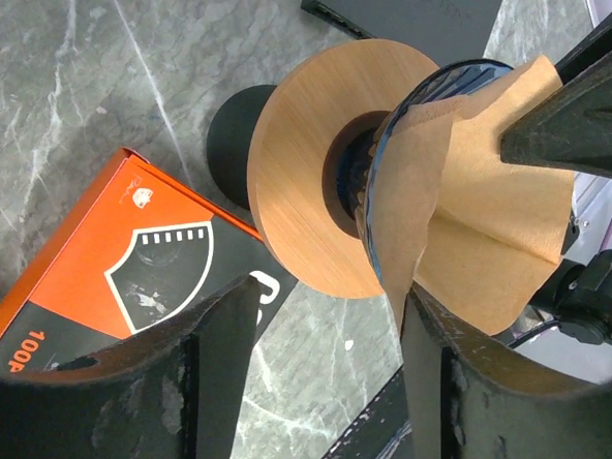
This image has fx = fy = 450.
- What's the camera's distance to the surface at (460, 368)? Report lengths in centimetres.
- About 7.3 cm
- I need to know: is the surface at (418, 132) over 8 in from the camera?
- No
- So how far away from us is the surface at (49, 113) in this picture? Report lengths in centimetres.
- About 27.0 cm
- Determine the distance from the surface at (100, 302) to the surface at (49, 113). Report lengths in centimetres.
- About 11.4 cm
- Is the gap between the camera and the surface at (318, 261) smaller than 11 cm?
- No
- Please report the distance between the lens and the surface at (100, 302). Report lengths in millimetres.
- About 251 mm
